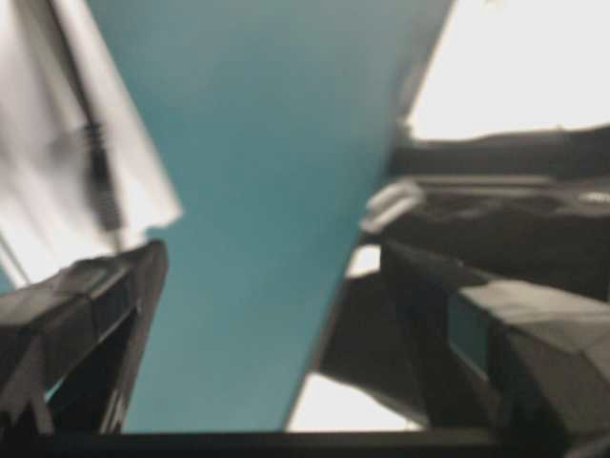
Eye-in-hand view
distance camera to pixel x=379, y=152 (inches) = 14.1
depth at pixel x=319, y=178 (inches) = 12.8
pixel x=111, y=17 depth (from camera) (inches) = 9.2
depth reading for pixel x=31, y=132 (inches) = 7.5
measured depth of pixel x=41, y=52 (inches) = 7.4
